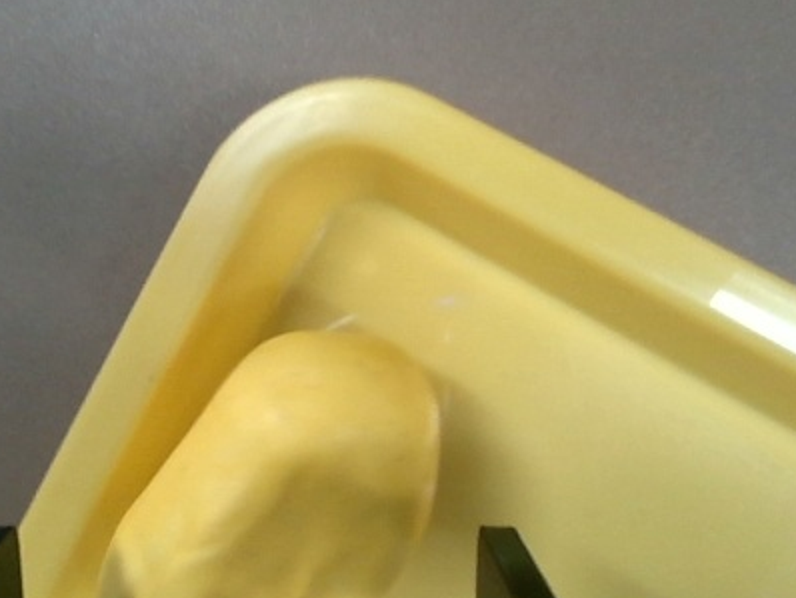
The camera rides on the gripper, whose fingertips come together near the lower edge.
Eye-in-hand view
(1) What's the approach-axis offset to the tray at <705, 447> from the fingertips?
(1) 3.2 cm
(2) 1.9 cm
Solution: 2
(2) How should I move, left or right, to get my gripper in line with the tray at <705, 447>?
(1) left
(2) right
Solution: 2
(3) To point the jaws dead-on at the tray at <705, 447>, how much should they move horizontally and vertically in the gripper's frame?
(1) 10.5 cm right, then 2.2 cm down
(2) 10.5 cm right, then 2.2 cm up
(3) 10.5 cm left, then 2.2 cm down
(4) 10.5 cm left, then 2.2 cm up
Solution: 2
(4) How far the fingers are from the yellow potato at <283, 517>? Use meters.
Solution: 0.016 m
